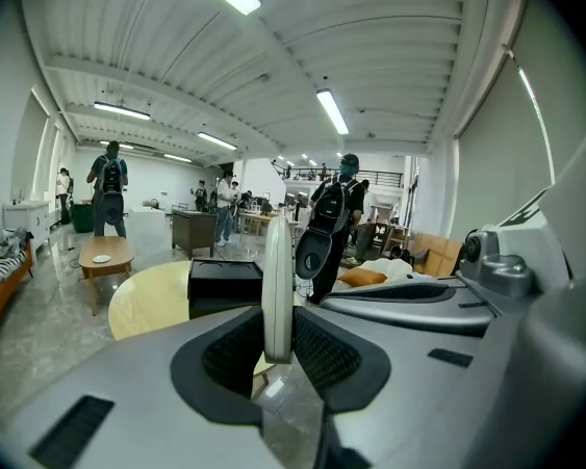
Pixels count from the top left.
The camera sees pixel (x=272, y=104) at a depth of 97.1 in.
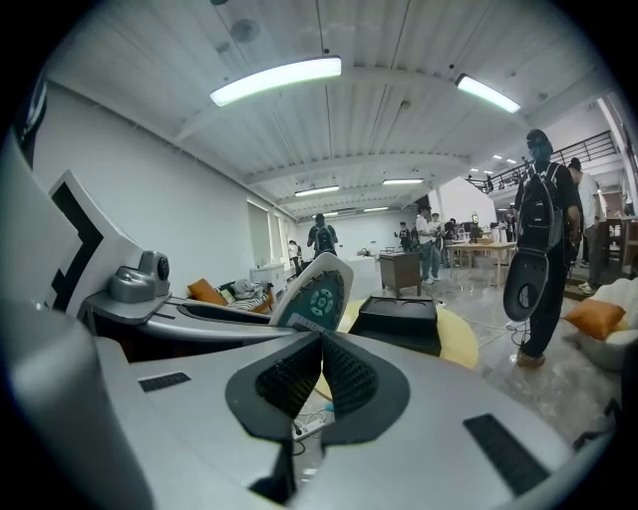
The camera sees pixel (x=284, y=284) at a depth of 155.0 in.
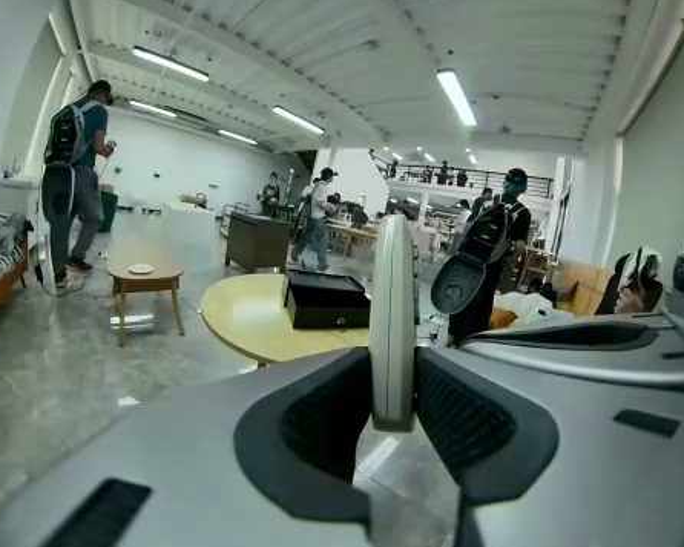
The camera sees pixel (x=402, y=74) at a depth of 89.8 in.
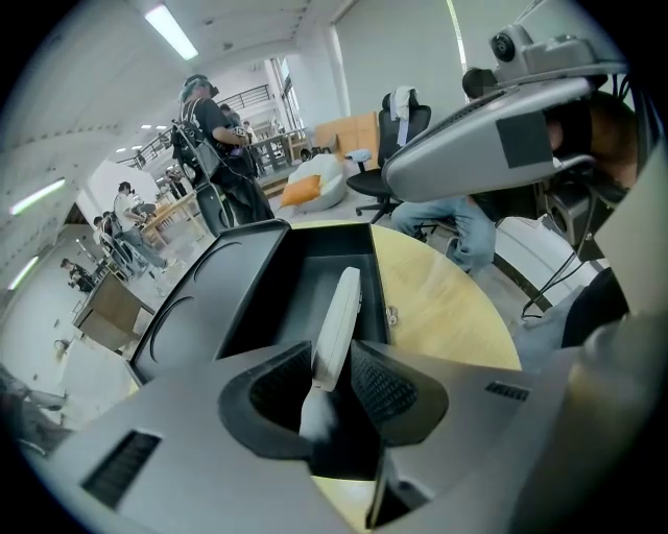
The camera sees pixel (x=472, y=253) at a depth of 23.0 in.
